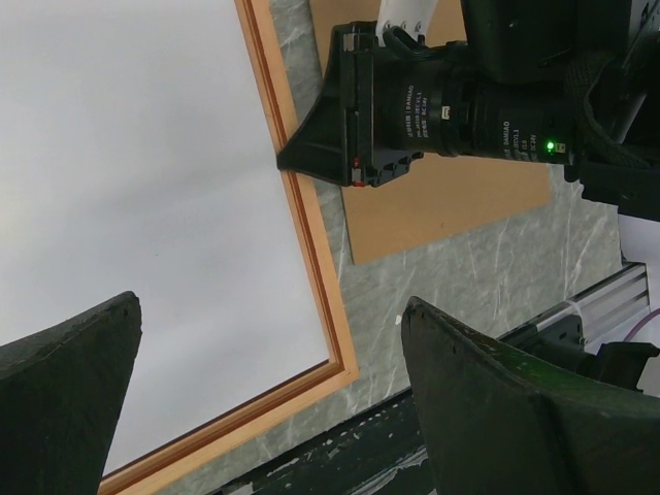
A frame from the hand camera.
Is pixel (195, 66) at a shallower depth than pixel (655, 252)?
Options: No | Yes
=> Yes
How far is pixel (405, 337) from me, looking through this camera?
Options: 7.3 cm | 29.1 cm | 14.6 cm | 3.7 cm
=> 14.6 cm
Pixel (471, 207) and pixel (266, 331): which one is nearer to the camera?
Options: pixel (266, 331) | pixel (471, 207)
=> pixel (266, 331)
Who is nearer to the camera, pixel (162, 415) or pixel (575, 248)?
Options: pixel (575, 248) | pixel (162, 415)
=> pixel (162, 415)
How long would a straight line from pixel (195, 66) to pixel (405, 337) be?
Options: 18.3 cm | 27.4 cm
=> 27.4 cm
